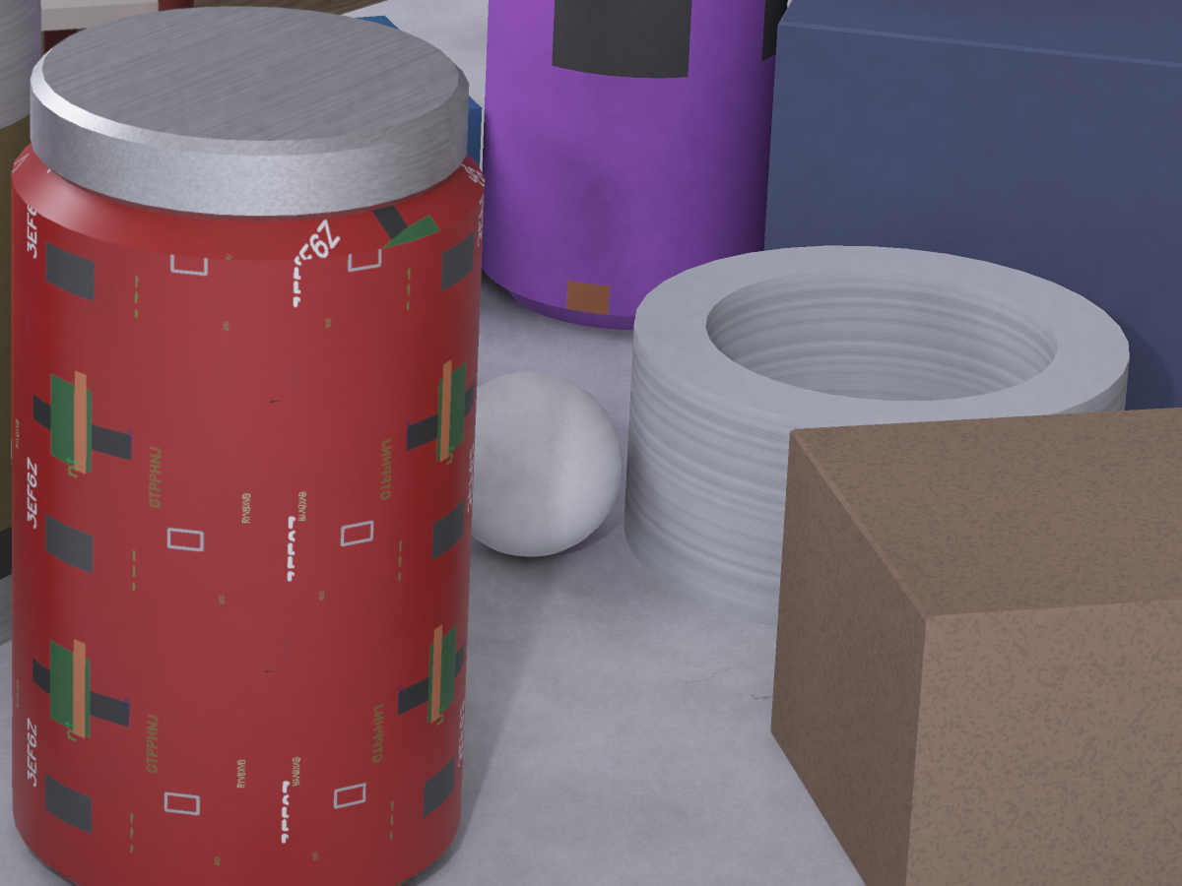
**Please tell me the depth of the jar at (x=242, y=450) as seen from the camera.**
approx. 0.878 m

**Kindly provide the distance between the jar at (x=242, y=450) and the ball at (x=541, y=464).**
approx. 0.186 m

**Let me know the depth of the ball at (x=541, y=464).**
approx. 1.056 m

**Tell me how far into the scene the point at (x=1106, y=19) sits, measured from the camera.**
approx. 1.141 m

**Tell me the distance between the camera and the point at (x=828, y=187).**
approx. 1.141 m

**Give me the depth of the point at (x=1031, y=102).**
approx. 1.123 m

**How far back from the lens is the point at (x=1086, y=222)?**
approx. 1.131 m

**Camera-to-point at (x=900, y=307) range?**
approx. 1.117 m

